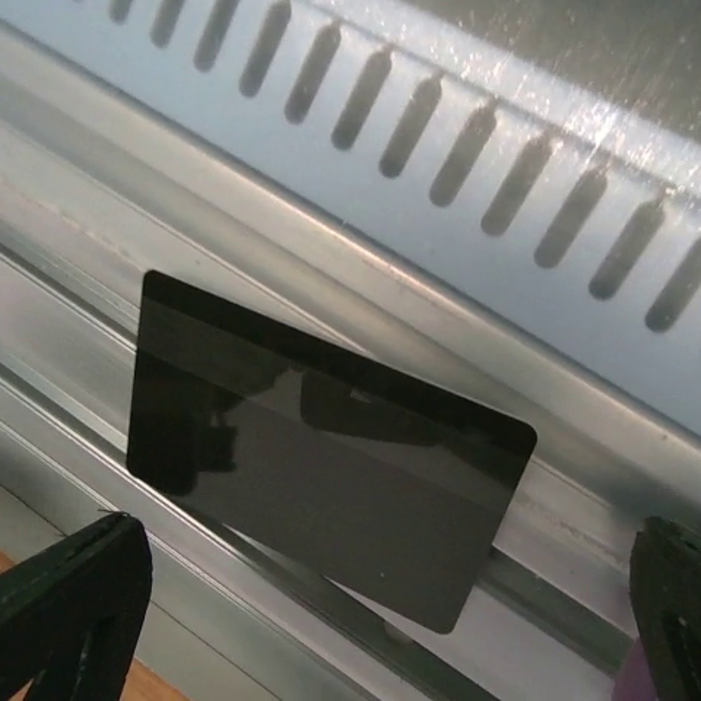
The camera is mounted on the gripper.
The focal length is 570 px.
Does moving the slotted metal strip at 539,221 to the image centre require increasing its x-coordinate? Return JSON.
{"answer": "no"}
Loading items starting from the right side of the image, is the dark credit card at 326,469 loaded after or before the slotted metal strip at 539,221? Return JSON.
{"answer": "after"}
